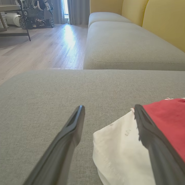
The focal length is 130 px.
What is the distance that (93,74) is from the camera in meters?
0.38

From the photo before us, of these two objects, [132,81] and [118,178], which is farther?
[132,81]

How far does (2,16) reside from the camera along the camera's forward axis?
8.544 ft

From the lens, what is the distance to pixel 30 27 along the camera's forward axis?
2812 millimetres

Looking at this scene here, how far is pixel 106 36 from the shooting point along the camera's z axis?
0.80m

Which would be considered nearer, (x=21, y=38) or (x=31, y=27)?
(x=21, y=38)

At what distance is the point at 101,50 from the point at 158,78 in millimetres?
356

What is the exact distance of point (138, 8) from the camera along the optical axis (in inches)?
58.12

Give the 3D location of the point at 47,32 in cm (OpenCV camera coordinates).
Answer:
(-87.0, -117.6, 258.8)

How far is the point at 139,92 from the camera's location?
0.921 ft

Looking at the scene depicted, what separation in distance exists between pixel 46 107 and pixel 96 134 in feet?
0.43

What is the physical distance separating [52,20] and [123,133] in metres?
3.42

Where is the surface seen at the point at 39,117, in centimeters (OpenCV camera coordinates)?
(-9.5, 4.6, 23.9)

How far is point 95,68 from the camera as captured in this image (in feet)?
1.90

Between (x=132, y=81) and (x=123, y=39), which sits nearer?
(x=132, y=81)

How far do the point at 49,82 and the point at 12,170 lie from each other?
0.22 metres

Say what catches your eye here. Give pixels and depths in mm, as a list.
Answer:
- white sleeve [118, 151]: 167 mm

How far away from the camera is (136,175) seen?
14.4cm
